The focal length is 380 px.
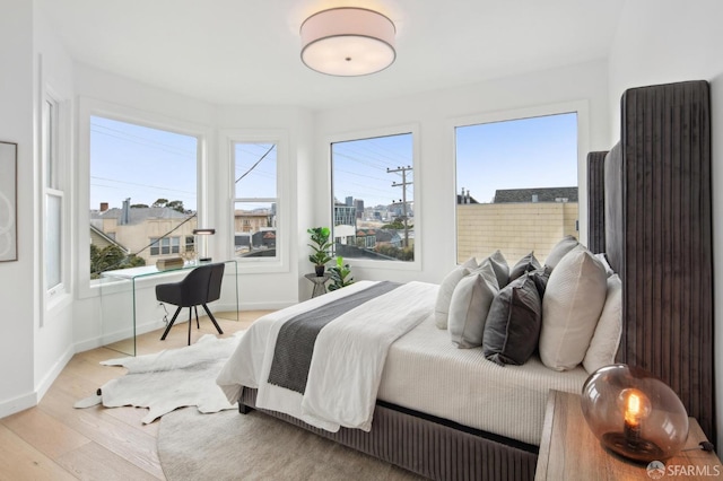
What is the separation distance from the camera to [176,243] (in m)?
4.45

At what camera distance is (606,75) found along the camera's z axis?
3480 mm

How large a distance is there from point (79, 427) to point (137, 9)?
108 inches

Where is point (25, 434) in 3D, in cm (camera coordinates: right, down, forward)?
(-191, 110, 214)

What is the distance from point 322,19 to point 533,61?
2.15 metres

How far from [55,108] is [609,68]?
4902 mm

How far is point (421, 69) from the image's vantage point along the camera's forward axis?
3.68m

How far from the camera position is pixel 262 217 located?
490 centimetres

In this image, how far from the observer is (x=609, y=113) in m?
3.41

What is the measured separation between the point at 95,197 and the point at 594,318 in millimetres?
4310

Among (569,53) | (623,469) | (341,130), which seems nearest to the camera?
(623,469)

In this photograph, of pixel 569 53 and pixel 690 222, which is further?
pixel 569 53

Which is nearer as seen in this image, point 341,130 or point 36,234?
point 36,234

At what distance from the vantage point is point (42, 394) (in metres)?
2.58

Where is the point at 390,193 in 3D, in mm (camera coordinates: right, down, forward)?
(360, -585, 4695)

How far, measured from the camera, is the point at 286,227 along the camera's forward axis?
4.85 meters

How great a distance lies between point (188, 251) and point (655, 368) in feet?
14.8

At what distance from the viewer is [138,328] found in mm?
3934

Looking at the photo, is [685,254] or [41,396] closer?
[685,254]

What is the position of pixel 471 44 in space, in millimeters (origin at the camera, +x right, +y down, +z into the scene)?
(935, -1664, 3191)

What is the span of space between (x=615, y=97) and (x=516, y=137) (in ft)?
3.25

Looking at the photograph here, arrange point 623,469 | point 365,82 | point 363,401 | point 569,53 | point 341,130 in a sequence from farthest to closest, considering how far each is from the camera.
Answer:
point 341,130
point 365,82
point 569,53
point 363,401
point 623,469

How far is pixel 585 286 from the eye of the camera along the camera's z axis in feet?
5.04
